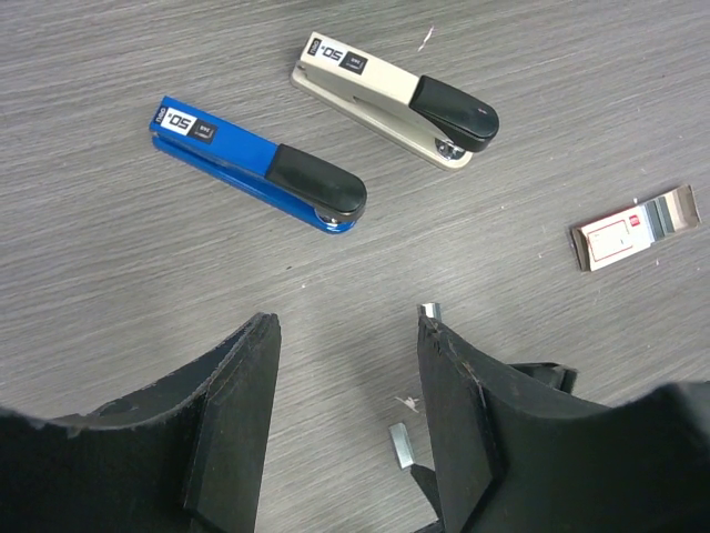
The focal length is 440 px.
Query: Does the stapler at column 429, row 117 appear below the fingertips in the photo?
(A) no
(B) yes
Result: A
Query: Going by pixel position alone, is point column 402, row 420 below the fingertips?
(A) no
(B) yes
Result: B
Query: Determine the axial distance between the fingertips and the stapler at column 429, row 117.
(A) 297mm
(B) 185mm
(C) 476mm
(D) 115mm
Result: B
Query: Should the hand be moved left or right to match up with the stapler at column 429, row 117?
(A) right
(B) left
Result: A
